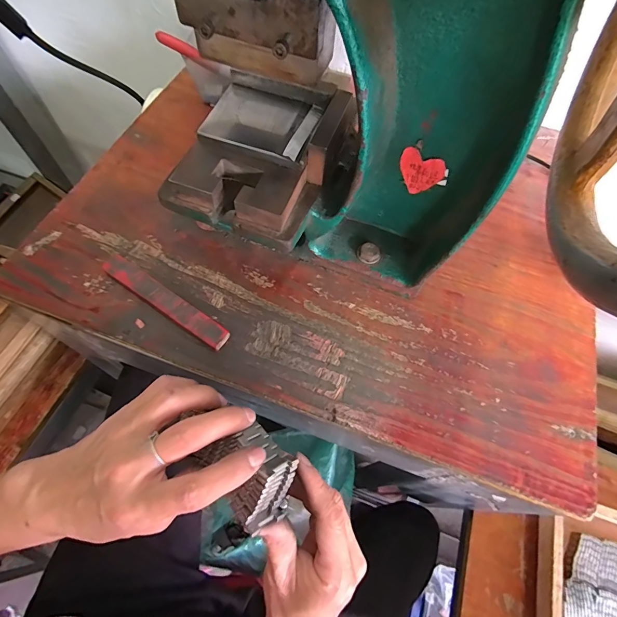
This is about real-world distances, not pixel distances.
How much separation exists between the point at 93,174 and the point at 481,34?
0.42m

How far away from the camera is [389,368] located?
1.144 feet

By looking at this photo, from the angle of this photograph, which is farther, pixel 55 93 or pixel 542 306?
pixel 55 93

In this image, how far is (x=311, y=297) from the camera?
0.38 meters

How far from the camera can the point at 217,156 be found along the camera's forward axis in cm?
31.4

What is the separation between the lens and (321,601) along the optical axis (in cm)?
21.5

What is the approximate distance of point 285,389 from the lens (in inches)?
13.11

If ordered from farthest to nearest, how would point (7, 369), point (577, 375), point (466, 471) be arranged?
point (7, 369) > point (577, 375) > point (466, 471)

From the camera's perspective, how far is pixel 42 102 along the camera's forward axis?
875 millimetres

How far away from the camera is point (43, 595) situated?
41.0 cm

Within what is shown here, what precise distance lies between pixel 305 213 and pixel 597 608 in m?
0.53

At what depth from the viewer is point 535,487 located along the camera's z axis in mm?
307

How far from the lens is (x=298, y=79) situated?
28.2 centimetres

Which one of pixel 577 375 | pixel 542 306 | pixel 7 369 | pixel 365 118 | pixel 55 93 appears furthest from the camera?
pixel 55 93

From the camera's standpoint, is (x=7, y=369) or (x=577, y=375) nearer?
(x=577, y=375)

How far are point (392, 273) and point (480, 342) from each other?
11.1 centimetres

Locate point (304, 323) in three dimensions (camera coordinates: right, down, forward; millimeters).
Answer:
(-4, 15, 366)

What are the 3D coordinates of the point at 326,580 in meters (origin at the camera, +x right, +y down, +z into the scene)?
(0.011, 0.161, 0.215)

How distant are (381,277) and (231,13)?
0.25 m

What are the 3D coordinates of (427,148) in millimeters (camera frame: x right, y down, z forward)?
(98, -131, 301)

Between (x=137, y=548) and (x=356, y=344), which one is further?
(x=137, y=548)

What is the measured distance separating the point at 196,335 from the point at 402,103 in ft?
0.86

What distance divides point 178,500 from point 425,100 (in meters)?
0.30
